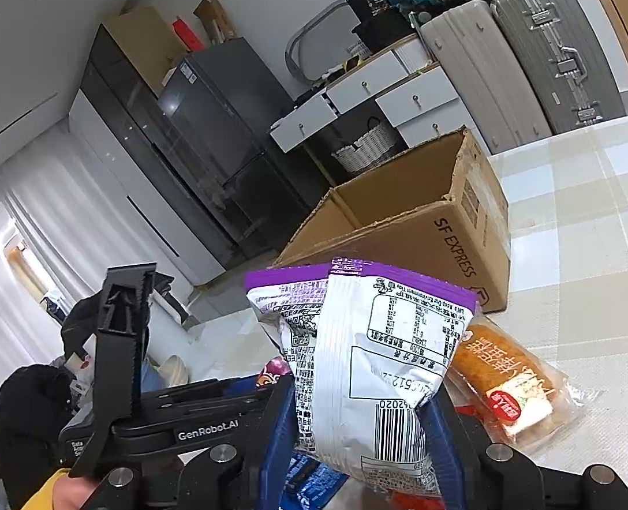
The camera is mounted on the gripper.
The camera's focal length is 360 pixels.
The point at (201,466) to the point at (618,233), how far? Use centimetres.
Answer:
35.6
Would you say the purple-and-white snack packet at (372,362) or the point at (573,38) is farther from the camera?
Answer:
point at (573,38)
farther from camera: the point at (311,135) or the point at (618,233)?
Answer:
point at (311,135)
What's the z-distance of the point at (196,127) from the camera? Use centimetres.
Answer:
236.1
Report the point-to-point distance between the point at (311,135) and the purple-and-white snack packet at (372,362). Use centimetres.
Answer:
218.6
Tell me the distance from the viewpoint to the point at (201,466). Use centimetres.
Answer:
6.8
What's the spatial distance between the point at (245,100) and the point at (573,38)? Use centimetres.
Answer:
192.5
